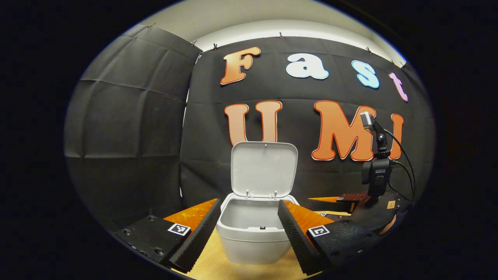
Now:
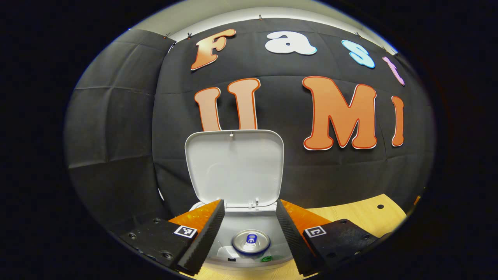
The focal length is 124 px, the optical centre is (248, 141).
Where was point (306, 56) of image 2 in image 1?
[319, 80]
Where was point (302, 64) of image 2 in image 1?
[316, 89]
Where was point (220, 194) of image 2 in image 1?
[249, 189]
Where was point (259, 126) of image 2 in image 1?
[278, 140]
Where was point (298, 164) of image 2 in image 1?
[306, 171]
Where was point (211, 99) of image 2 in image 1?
[240, 114]
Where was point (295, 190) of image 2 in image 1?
[301, 192]
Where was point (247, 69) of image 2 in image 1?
[271, 90]
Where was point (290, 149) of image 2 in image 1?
[300, 158]
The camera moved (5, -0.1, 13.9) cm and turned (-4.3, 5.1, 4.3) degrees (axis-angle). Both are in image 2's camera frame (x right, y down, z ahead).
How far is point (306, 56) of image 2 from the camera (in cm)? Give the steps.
Same point in image 1: (319, 80)
Lens distortion: too large to triangulate
Estimated depth: about 39.5 cm
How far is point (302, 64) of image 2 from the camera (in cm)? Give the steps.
Same point in image 1: (316, 89)
Lens distortion: too large to triangulate
Estimated depth: about 40.8 cm
